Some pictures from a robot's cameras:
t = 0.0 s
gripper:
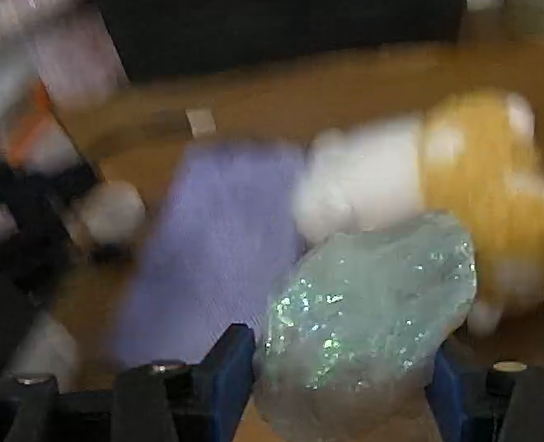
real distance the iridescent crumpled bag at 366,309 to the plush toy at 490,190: 128 millimetres
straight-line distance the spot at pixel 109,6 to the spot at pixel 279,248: 248 millimetres
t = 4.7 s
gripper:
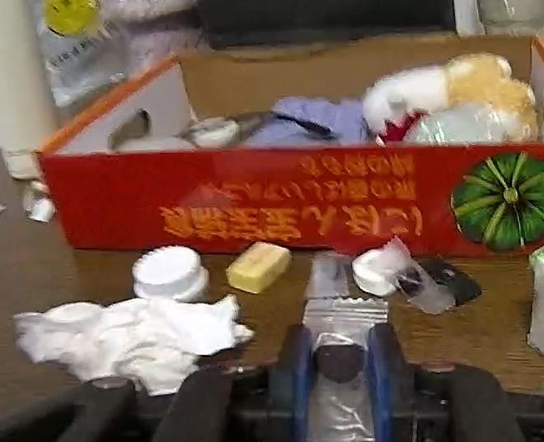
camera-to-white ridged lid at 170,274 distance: 333 millimetres
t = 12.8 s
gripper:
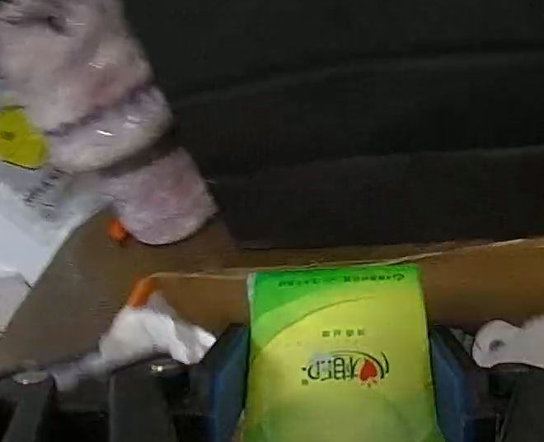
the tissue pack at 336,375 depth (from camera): 124 millimetres
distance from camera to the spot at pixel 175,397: 96 millimetres
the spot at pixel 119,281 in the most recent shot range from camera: 504 millimetres
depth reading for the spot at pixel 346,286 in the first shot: 132 millimetres
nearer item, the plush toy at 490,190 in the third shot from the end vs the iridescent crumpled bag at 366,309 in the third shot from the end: the iridescent crumpled bag
